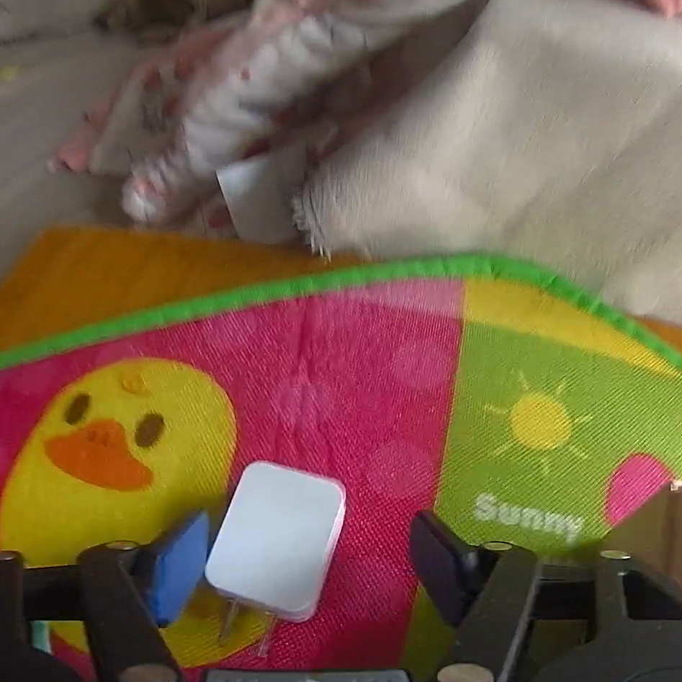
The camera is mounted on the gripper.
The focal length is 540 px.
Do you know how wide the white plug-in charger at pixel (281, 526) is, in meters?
About 0.035 m
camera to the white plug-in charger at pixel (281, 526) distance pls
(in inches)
About 6.2 in
